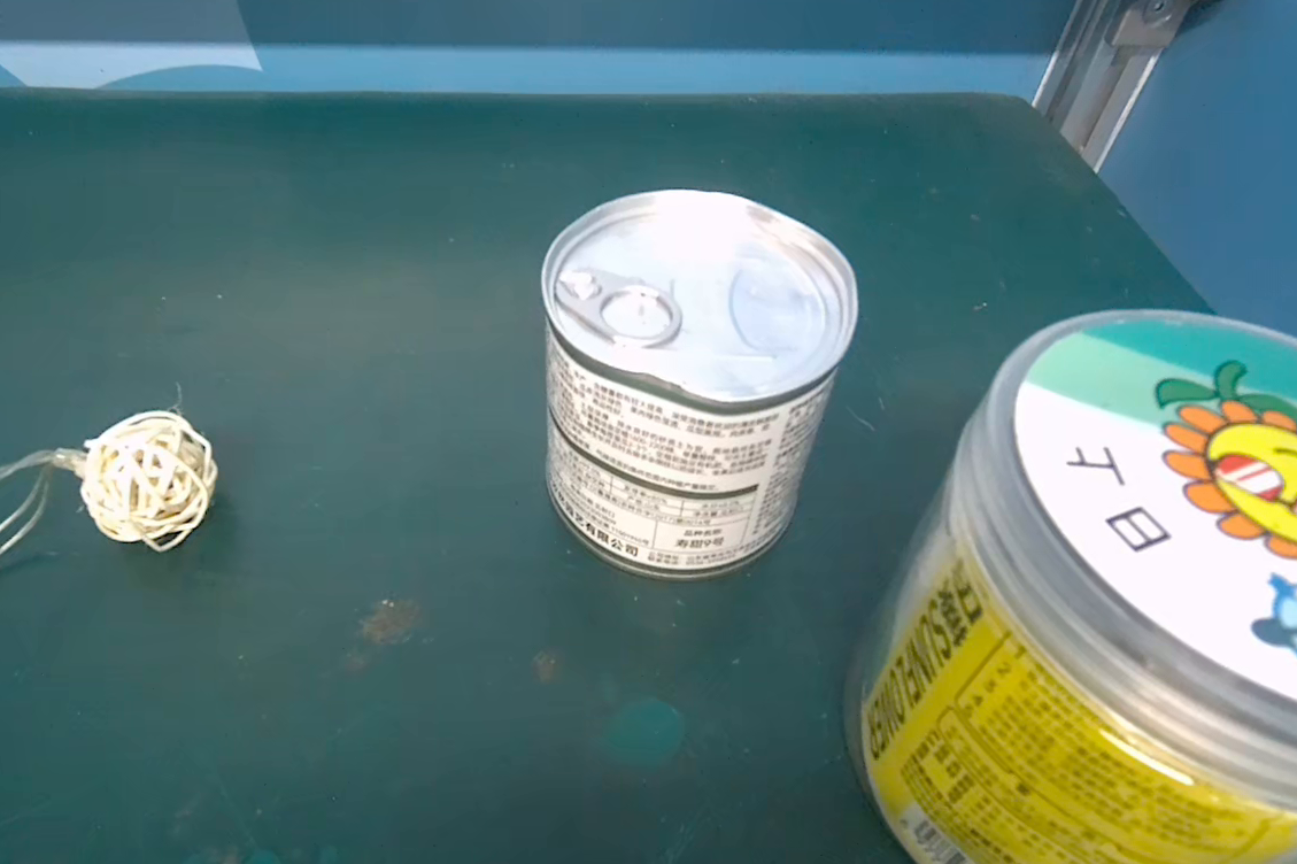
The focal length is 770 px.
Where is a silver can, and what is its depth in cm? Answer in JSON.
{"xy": [702, 297], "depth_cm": 19.1}
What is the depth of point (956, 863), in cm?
15.7
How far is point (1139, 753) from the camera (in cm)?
11.6
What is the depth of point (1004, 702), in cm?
13.1
